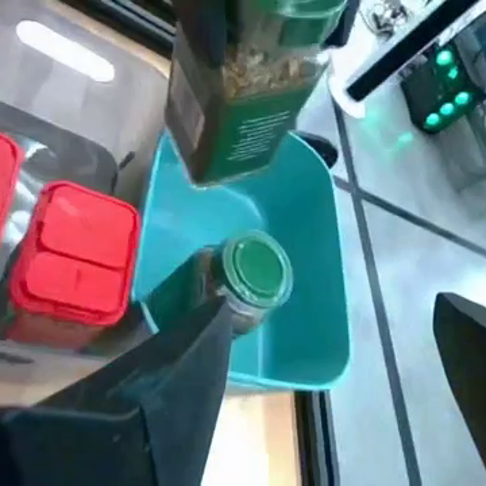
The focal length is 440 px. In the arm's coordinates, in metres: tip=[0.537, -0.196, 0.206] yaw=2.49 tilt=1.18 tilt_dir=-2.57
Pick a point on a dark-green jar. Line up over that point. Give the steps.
Dark-green jar: at (250, 93)
Going straight down, the gripper lands at: (60, 468)
Gap right in the picture ≈ -0.030 m, after correcting for the viewing angle (in raw pixels, the point is right of the landing spot)
Gap up in the picture ≈ 0.068 m
Picture right, in the arm's axes = (cos(yaw), sin(yaw)) = (cos(2.49), sin(2.49)) = (-0.795, 0.606)
Picture up, in the arm's axes = (-sin(yaw), cos(yaw)) = (-0.606, -0.795)
Move = gap right · picture right + gap up · picture up = -0.030 · (-0.795, 0.606) + 0.068 · (-0.606, -0.795) = (-0.017, -0.072) m
New position = tip + move = (0.537, -0.196) + (-0.017, -0.072) = (0.520, -0.268) m
Length of the move = √((-0.017)² + (-0.072)²) = 0.074 m
Lined up to begin with (within 0.02 m)? 0.074 ≥ 0.02, so no
